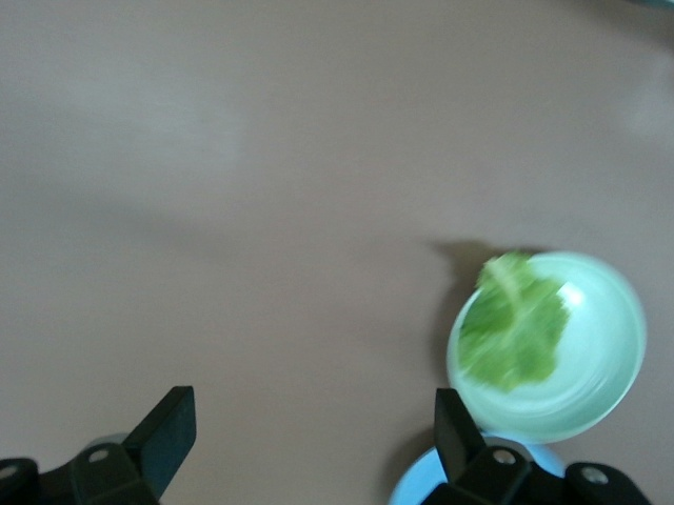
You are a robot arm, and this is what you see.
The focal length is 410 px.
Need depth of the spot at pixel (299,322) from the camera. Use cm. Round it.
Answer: 42 centimetres.
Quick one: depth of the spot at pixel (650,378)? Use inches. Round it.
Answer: 18 inches.
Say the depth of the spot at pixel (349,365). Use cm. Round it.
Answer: 43 centimetres.
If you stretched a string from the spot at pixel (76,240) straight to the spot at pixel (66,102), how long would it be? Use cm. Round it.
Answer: 13 centimetres.
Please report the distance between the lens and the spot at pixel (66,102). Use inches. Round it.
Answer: 15 inches.
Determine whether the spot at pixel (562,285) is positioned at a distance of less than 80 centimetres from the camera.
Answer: Yes.
